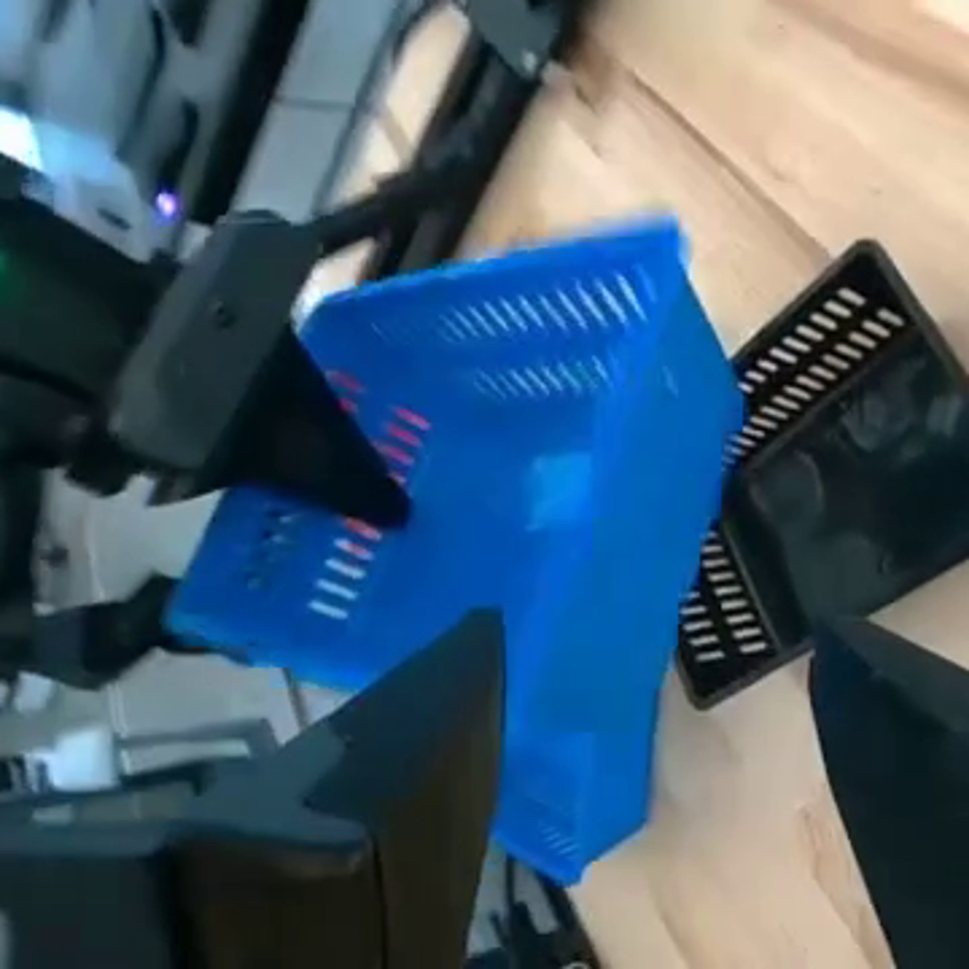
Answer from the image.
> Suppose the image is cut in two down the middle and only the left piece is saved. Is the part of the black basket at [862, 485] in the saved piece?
no
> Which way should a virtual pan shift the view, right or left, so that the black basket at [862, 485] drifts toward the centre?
right
